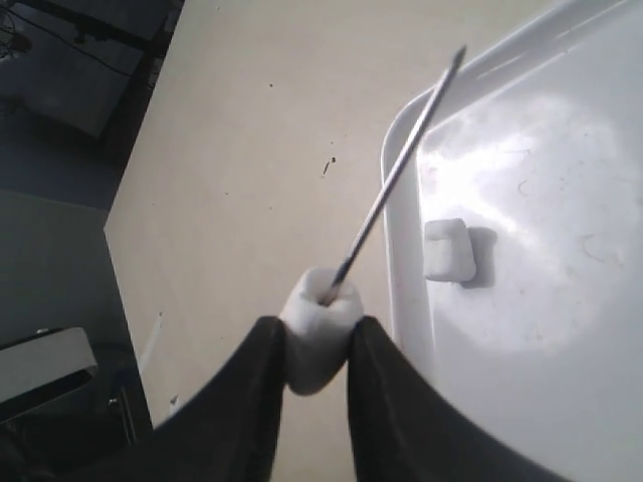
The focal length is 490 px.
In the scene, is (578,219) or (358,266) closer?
(578,219)

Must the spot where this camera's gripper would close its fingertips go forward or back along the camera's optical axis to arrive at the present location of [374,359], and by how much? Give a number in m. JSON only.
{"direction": "back", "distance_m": 0.026}

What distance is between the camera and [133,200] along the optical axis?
0.711 metres

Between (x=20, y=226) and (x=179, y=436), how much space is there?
150.3 centimetres

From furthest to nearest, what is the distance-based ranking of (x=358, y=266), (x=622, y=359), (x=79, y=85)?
1. (x=79, y=85)
2. (x=358, y=266)
3. (x=622, y=359)

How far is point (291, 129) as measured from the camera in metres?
0.374

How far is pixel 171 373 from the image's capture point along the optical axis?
44.9 centimetres

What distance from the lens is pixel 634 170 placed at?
0.166m

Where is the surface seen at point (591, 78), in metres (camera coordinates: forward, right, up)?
(0.186, 0.101, 0.053)

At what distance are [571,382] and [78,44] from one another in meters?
1.590

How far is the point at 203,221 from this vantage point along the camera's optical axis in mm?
472

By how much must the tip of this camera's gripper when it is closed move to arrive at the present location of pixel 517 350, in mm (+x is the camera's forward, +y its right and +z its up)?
(64, 73, -16)

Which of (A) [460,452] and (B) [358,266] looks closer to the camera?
(A) [460,452]

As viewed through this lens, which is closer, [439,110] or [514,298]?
[514,298]

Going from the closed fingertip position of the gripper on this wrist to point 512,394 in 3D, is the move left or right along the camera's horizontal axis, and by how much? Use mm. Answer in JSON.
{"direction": "right", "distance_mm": 71}

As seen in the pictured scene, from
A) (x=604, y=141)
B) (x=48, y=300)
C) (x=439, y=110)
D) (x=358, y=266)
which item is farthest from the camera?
(x=48, y=300)

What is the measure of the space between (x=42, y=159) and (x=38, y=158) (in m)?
0.011

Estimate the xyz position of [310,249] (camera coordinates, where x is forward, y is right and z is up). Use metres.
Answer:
(0.314, -0.006, -0.019)

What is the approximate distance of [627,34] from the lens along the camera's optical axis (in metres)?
0.178

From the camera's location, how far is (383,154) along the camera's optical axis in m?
0.261

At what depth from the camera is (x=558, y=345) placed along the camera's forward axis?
173mm

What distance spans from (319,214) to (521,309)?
6.05 inches

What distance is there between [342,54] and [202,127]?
24.6cm

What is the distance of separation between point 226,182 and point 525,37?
0.300 meters

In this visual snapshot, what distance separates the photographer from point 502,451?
0.067 metres

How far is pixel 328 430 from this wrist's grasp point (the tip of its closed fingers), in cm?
16.4

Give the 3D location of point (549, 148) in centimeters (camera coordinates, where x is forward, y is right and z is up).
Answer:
(19.3, 8.8, 2.8)
